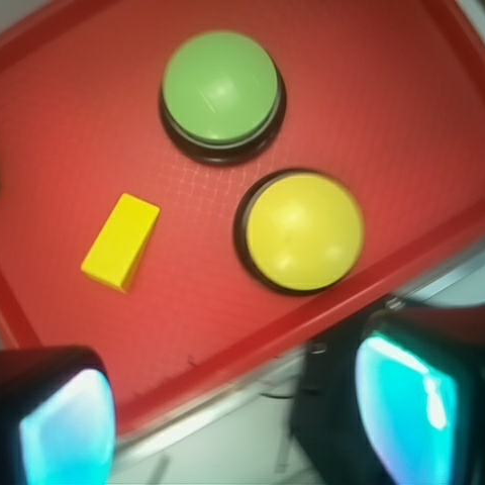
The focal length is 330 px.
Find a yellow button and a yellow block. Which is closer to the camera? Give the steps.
Yellow button: pixel (304, 229), depth ~ 19.4 cm
Yellow block: pixel (122, 243), depth ~ 21.9 cm
Comparison: 19.4 < 21.9
Closer: yellow button
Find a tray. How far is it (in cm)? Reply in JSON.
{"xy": [415, 131], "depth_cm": 23.2}
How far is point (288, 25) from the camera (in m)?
0.233
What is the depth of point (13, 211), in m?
0.241
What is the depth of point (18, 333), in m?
0.229
